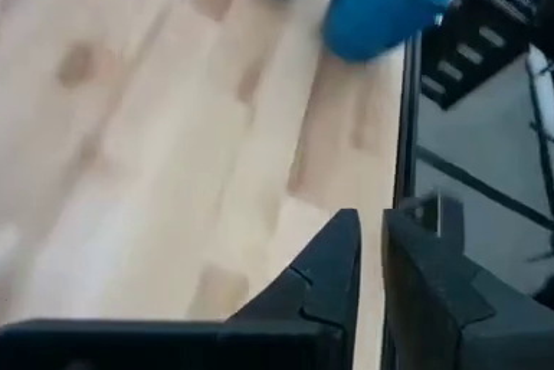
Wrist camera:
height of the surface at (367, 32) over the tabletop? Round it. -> 5 cm
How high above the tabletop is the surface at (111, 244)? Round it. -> 0 cm
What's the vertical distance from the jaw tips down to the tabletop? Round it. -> 19 cm
